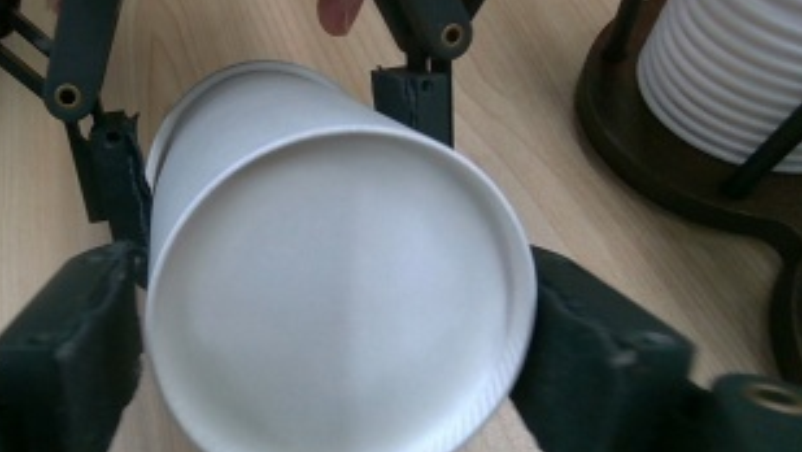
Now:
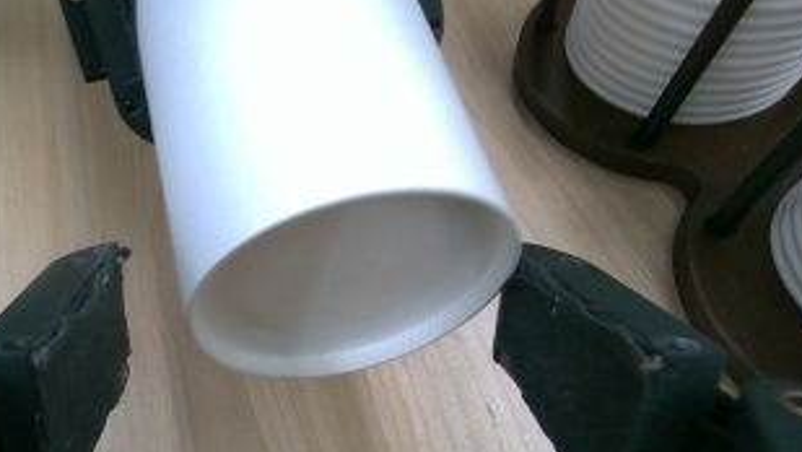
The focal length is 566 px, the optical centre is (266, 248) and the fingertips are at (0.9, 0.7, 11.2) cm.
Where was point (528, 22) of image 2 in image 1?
[595, 46]
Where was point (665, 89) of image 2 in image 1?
[769, 135]
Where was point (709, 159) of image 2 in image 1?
out of view
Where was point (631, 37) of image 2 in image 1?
[721, 72]
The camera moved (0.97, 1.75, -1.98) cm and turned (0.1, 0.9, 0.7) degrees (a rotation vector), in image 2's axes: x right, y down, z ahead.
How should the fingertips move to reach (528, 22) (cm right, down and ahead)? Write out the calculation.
In image 1: (595, 46)
Lens distortion: small
With the camera's turn undone = (595, 46) rotated by (-0.1, -0.9, -0.7) degrees = (581, 45)
Shift in x = 581 - 528 = 53 px
Pixels from centre = 581 - 266 = 315 px
Depth = (focal length × move right - pixels from centre × move ahead) / shift = (566 × 0.97 - 315 × (-1.98)) / 53 = (549.02 - (-623.7)) / 53 = 1172.72 / 53 = 22.1 cm
Right of the camera = (x - centre x) × depth / focal length = (528 - 266) × 22.1 / 566 = 10.2 cm
Down from the camera = (y - centre y) × depth / focal length = (22 - 248) × 22.1 / 566 = -8.8 cm
Offset = (right, down, depth) - fingertips = (10.2, -8.8, 22.1) - (0.9, 0.7, 11.2) = (9.3, -9.5, 10.9) cm
Between the fingers? no
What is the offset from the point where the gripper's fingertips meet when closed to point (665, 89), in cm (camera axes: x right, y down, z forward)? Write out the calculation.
In image 1: (769, 135)
Lens distortion: small
With the camera's turn undone = (769, 135) rotated by (-0.1, -0.9, -0.7) degrees = (752, 132)
Shift in x = 752 - 665 = 87 px
Pixels from centre = 752 - 266 = 486 px
Depth = (focal length × move right - pixels from centre × move ahead) / shift = (566 × 0.97 - 486 × (-1.98)) / 87 = (549.02 - (-962.28)) / 87 = 1511.3 / 87 = 17.4 cm
Right of the camera = (x - centre x) × depth / focal length = (665 - 266) × 17.4 / 566 = 12.3 cm
Down from the camera = (y - centre y) × depth / focal length = (89 - 248) × 17.4 / 566 = -4.9 cm
Offset = (right, down, depth) - fingertips = (12.3, -4.9, 17.4) - (0.9, 0.7, 11.2) = (11.4, -5.6, 6.2) cm
Between the fingers? no
